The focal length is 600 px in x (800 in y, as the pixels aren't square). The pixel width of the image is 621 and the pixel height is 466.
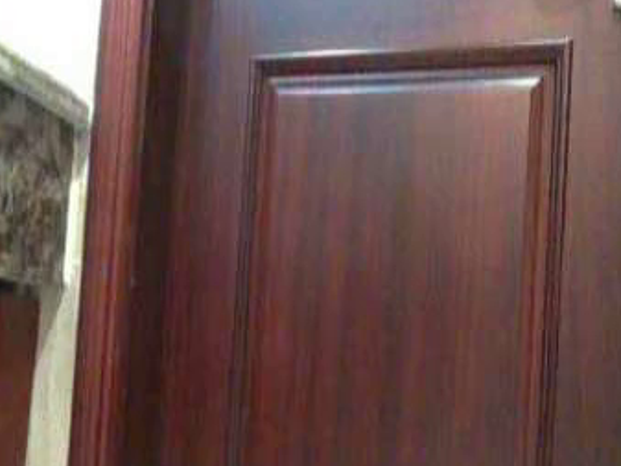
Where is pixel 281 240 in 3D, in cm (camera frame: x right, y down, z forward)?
(-4.4, 1.0, 86.3)

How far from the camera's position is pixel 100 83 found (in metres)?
0.85

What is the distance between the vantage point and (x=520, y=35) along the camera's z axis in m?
0.81

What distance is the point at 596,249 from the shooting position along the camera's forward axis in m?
0.75

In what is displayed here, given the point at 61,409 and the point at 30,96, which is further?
the point at 61,409

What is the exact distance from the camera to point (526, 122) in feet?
2.60

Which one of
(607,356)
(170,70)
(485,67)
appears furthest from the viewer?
(170,70)

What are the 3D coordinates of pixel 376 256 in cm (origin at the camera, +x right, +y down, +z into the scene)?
(8.9, 2.6, 82.3)

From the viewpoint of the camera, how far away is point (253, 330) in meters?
0.86

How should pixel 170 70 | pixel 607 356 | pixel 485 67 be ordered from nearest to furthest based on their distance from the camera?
pixel 607 356, pixel 485 67, pixel 170 70

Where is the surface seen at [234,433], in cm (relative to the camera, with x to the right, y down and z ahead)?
(-11.0, 21.9, 84.4)

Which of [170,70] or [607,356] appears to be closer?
[607,356]

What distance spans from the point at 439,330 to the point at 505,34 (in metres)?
0.30

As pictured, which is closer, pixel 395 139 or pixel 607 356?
pixel 607 356

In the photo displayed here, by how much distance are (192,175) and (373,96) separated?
28.3 cm

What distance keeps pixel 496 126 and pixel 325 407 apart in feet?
1.19

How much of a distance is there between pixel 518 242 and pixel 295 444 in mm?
360

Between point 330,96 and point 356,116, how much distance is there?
45mm

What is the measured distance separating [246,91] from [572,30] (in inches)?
17.51

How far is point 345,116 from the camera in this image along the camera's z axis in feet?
2.82

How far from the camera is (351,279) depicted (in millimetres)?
829

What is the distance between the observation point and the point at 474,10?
0.83 metres

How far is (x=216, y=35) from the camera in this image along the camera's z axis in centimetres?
93.0
